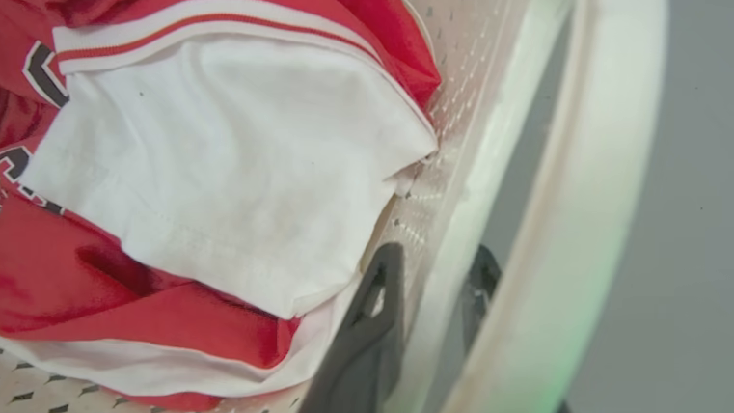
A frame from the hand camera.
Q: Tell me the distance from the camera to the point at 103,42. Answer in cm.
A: The image puts the point at 103,42 at a depth of 20.7 centimeters.
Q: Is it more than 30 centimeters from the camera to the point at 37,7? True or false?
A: false
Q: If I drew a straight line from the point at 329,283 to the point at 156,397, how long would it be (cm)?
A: distance from the point at 329,283 to the point at 156,397 is roughly 8.0 centimeters
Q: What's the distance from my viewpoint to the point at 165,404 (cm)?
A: The camera is separated from the point at 165,404 by 19.5 centimeters.
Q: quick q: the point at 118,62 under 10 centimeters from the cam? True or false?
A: false
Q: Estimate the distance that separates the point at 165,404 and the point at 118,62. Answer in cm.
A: The direct distance between the point at 165,404 and the point at 118,62 works out to 13.8 centimeters.
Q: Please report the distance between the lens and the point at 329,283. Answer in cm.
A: The point at 329,283 has a depth from the camera of 20.6 centimeters.
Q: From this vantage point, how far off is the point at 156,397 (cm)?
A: The range from the camera to the point at 156,397 is 19.5 centimeters.
